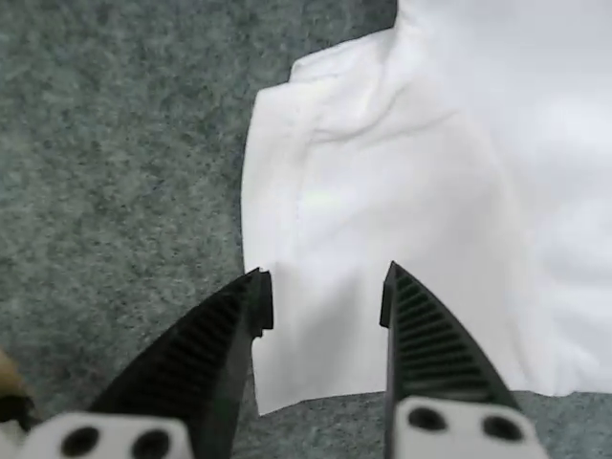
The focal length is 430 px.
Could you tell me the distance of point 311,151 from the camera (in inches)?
4.95

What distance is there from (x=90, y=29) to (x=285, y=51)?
0.049 metres

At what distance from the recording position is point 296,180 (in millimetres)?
128

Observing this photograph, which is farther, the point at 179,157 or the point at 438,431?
the point at 179,157

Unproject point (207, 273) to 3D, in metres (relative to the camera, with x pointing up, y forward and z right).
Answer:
(-0.016, 0.141, -0.030)

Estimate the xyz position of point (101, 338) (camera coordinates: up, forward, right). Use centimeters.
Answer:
(-3.7, 14.3, -6.5)

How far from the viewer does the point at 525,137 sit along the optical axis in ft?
0.444

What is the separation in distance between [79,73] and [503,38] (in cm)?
11.5

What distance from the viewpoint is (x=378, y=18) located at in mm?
118

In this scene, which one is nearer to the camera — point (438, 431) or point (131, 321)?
point (438, 431)

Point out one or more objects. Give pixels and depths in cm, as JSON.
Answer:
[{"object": "white shirt", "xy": [411, 191], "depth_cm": 13.8}]

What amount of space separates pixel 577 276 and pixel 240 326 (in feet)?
0.394

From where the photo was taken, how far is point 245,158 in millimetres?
126

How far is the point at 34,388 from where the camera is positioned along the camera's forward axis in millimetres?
145

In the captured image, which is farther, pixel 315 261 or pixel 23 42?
pixel 315 261

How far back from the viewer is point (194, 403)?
83mm

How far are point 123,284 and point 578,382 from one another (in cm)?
16.7

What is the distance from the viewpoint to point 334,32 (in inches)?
4.62
